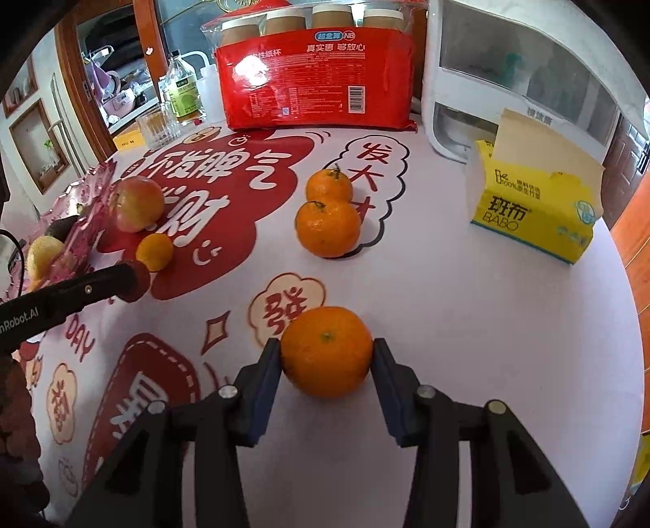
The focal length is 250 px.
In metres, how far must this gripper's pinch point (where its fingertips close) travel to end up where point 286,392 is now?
0.037

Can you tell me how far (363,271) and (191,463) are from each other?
0.175m

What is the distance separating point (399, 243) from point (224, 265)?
0.137 meters

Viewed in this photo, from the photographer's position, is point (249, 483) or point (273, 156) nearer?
point (249, 483)

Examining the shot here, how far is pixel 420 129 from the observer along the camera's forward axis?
30.6cm

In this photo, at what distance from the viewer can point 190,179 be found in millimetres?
268

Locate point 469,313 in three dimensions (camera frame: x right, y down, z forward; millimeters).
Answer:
(98, 23, 148)

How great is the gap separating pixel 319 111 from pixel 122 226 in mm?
288

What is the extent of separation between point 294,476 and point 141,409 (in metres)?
0.116

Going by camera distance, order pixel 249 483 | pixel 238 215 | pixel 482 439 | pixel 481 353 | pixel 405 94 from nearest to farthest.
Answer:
pixel 482 439 → pixel 249 483 → pixel 481 353 → pixel 238 215 → pixel 405 94

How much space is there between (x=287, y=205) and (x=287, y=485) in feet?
0.705

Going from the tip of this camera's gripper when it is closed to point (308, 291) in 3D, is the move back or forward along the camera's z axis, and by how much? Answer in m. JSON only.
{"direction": "forward", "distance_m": 0.037}

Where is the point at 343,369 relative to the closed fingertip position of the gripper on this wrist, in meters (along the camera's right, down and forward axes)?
(0.006, 0.002, -0.028)

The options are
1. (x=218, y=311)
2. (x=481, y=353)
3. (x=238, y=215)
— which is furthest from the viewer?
(x=238, y=215)

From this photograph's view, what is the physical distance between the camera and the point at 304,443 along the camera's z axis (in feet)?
0.374

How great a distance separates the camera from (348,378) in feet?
0.335

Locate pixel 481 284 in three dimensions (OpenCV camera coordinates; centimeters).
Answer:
(11.6, 0.4, 16.0)

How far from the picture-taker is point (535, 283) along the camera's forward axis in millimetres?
155

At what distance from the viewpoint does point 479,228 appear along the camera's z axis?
0.624 ft

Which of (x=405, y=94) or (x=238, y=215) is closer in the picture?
(x=238, y=215)

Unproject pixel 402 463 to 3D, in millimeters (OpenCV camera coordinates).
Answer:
(42, 100, 103)

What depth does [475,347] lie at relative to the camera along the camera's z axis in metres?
0.135

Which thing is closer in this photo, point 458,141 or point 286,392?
point 286,392

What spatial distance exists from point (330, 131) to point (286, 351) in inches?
12.30

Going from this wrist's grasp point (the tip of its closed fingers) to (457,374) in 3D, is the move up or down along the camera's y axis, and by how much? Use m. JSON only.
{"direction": "down", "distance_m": 0.021}

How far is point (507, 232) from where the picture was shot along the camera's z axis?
0.580ft

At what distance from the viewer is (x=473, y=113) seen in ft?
0.591
